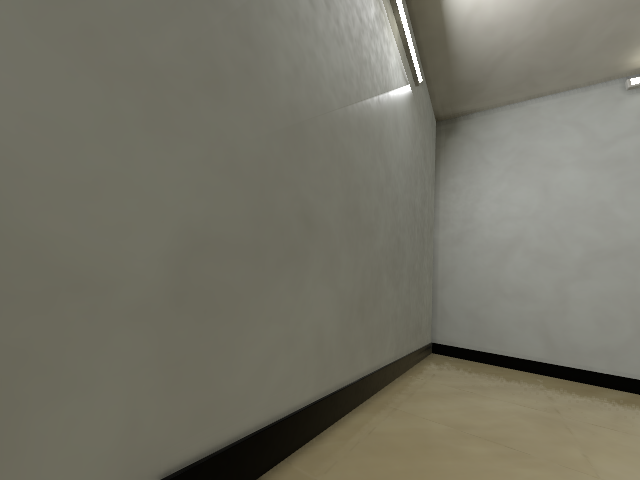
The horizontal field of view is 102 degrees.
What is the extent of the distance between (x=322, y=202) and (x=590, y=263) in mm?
2670

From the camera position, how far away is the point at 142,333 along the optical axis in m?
0.428

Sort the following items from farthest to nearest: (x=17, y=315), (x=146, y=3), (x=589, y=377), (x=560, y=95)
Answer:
(x=560, y=95), (x=589, y=377), (x=146, y=3), (x=17, y=315)

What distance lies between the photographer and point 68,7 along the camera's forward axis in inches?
14.07

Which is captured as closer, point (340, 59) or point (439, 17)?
point (340, 59)

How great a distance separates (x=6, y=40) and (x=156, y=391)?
523 millimetres

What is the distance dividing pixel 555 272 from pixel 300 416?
2.679 meters

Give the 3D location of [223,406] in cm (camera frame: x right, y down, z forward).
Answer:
(-20.7, 35.7, 55.8)

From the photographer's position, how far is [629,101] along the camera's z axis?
2.342 meters

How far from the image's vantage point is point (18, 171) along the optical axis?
1.038 feet

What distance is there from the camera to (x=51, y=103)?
0.342 m

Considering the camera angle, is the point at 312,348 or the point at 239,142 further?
the point at 312,348

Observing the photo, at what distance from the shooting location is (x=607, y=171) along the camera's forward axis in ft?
7.569

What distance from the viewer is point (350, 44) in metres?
1.136

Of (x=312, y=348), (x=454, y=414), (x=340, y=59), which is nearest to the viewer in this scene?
(x=312, y=348)

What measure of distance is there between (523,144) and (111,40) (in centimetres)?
341.3

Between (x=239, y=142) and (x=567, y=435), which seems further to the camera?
(x=567, y=435)

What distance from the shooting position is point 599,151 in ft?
7.769

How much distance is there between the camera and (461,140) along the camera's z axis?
3036 millimetres

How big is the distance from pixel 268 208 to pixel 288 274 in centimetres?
19.9

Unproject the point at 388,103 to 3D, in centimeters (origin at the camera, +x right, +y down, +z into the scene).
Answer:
(41.9, -83.5, 159.1)

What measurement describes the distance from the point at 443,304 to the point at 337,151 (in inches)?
92.22

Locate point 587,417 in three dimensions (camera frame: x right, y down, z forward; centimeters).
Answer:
(134.5, 89.3, 130.8)
